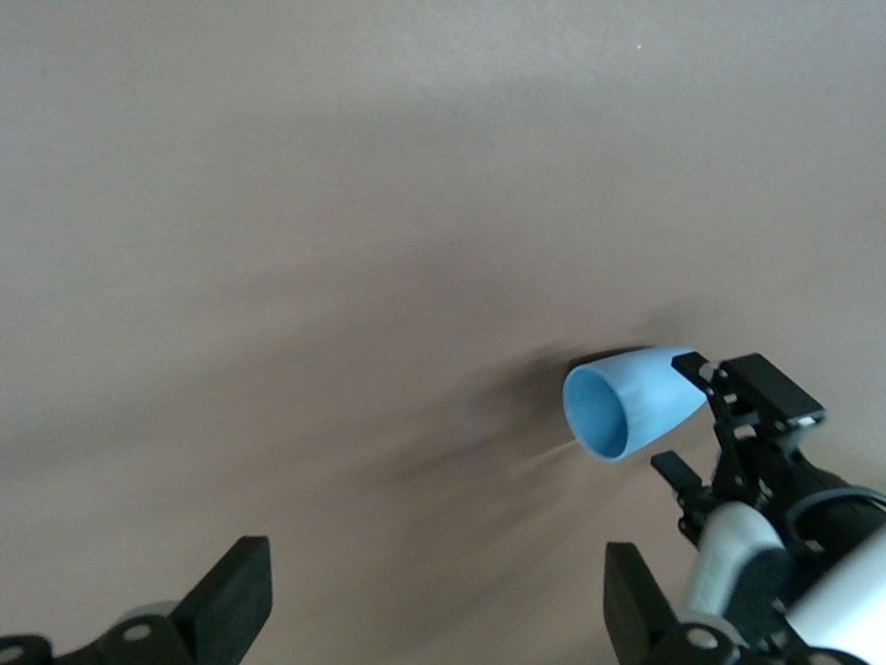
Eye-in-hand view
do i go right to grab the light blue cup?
Yes
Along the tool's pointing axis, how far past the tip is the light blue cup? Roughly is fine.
26 cm
